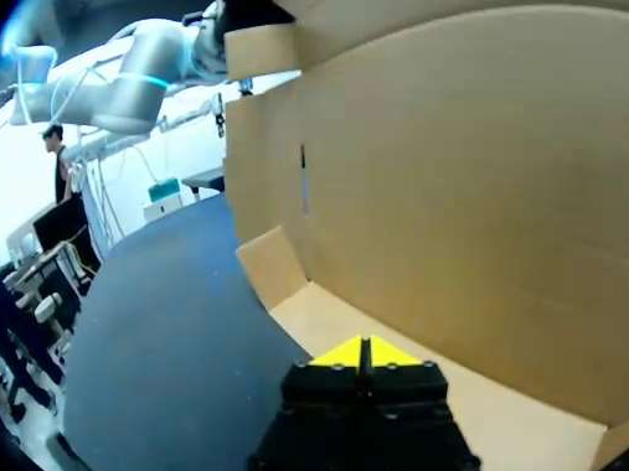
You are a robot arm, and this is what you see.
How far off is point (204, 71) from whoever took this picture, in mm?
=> Point (204, 71) sits about 290 millimetres away.
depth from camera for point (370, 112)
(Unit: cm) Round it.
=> About 10 centimetres.
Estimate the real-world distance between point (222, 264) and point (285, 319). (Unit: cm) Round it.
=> It's about 12 centimetres.
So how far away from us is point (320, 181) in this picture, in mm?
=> 139 millimetres or so.
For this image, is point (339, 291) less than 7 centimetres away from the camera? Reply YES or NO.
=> NO
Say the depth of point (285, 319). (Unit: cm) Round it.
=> That's 15 centimetres.
